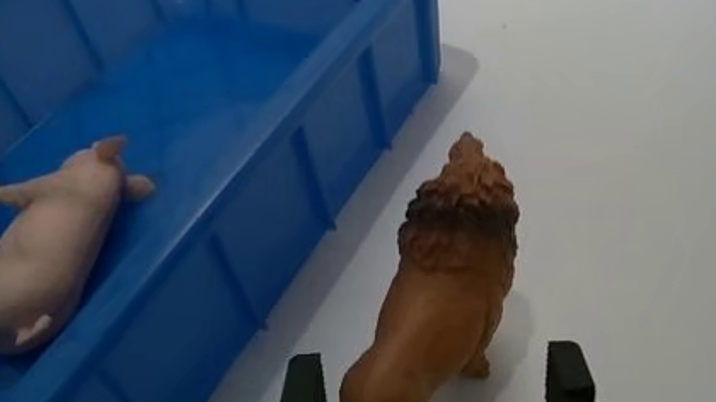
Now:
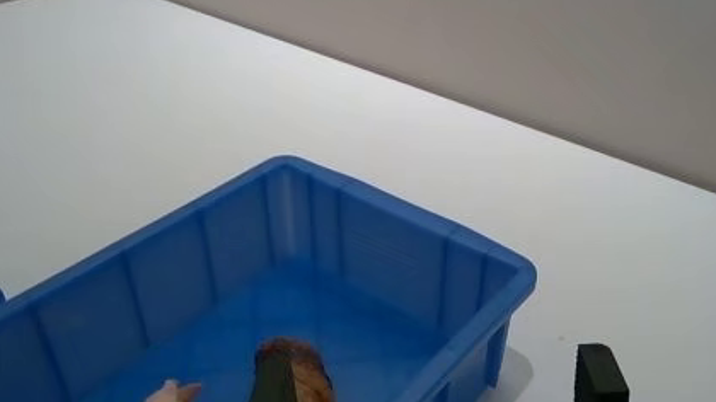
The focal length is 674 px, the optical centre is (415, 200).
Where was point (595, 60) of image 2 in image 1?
out of view
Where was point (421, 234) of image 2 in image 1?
out of view
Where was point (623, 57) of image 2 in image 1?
out of view
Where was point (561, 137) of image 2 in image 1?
out of view
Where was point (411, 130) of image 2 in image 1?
out of view
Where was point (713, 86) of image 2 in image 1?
out of view
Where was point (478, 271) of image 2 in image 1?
out of view
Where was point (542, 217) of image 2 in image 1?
out of view
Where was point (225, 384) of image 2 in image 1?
[130, 145]
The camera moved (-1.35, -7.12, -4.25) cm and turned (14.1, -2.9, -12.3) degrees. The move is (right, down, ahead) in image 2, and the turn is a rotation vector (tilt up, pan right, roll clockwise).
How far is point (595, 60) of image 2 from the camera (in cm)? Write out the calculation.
Match in image 1: out of view, so can't triangulate
Estimated depth ~ 55.1 cm
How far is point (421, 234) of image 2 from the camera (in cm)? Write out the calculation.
Match in image 1: out of view, so can't triangulate
Estimated depth ~ 36.0 cm
